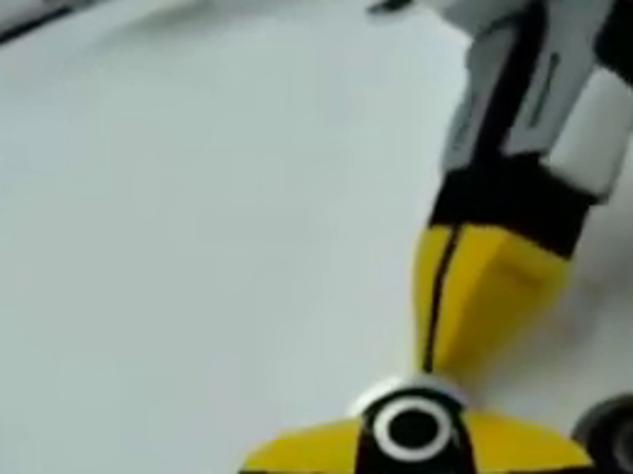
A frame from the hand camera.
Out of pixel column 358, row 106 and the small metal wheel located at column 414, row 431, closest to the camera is the small metal wheel located at column 414, row 431.
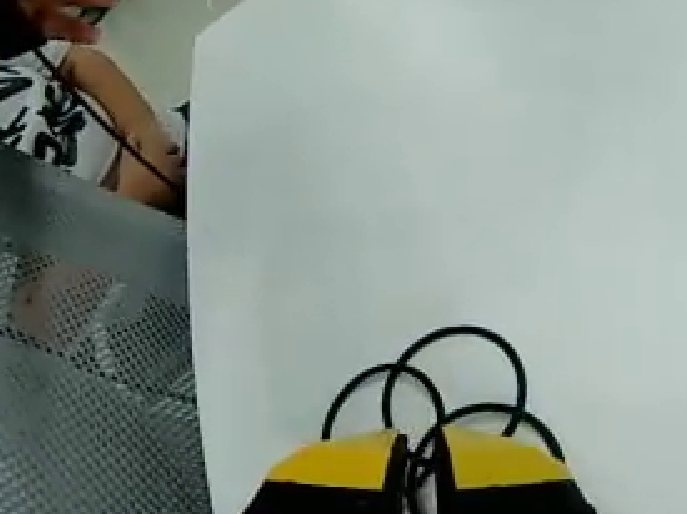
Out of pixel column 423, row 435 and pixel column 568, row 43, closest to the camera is pixel column 423, row 435.
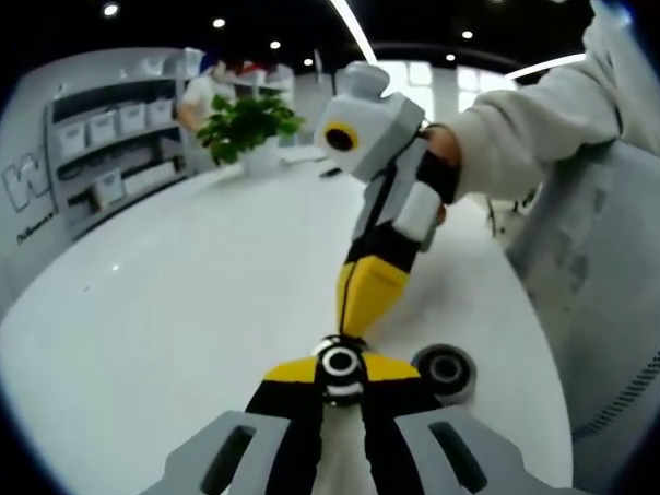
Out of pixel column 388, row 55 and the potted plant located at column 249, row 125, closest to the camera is the potted plant located at column 249, row 125.
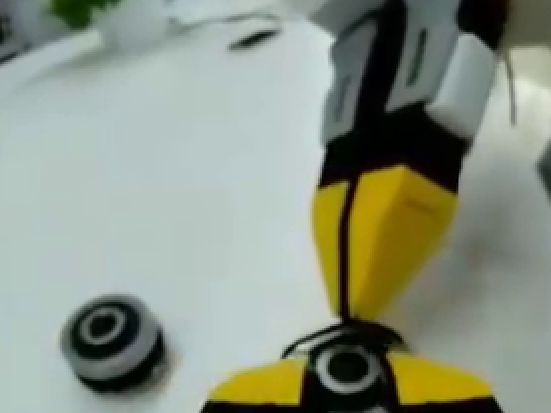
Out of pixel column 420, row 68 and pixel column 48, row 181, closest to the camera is pixel column 420, row 68.
